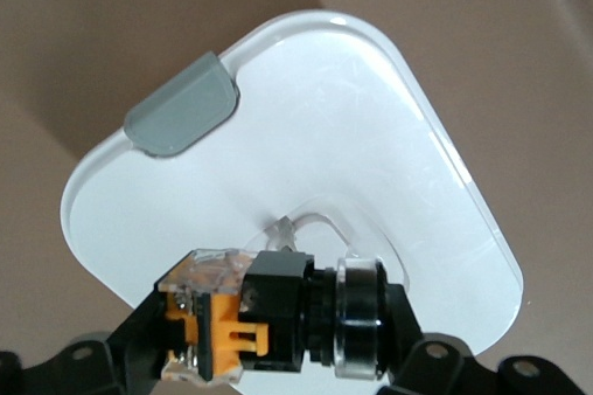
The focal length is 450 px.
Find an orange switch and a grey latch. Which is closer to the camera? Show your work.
Orange switch: at (263, 317), depth ≈ 12.6 cm
Grey latch: at (181, 103), depth ≈ 24.4 cm
Compare the depths: 12.6 < 24.4
Answer: orange switch
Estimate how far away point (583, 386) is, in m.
0.701
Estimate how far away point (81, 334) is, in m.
0.486
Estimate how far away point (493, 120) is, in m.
0.469
